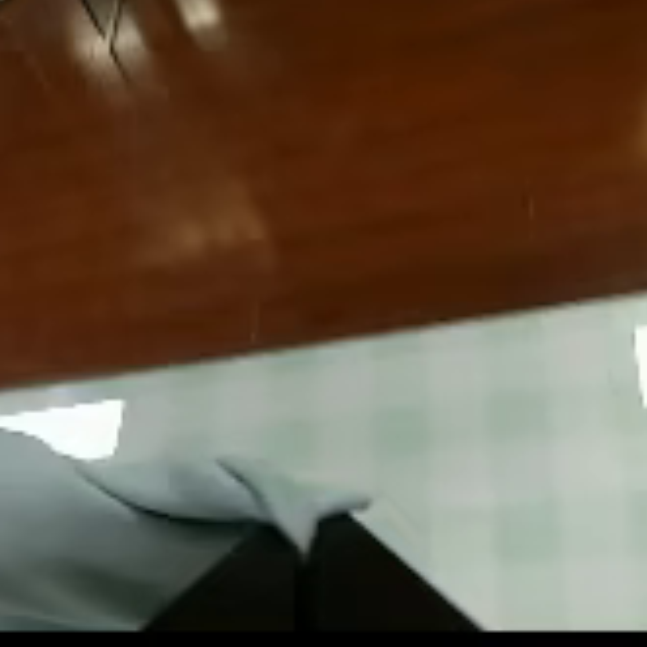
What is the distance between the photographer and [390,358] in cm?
62.8

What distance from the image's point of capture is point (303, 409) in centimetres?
62.1

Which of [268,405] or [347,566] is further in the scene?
[268,405]

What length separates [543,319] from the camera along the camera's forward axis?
617 millimetres

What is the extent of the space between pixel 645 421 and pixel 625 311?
84mm

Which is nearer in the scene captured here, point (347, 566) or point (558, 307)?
point (347, 566)

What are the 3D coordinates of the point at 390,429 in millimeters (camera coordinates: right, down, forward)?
(44, 70, 594)

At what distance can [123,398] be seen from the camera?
2.198 ft

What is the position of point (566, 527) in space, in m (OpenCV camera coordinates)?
(0.142, 0.120, 0.527)

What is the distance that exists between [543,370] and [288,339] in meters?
0.191

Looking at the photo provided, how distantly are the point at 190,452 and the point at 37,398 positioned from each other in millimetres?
149

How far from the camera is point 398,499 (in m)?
0.565

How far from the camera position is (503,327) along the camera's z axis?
62.0cm

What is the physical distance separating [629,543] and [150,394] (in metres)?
0.346

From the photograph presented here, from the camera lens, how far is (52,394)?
690 millimetres

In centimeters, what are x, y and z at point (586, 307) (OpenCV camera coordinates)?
(17.8, -1.0, 61.6)

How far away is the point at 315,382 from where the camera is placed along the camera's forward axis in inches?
24.93

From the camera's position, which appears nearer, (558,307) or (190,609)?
(190,609)

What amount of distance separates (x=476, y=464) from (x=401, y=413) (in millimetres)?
63

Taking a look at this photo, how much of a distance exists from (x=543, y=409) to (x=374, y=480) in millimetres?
116

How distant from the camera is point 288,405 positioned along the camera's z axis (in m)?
0.626
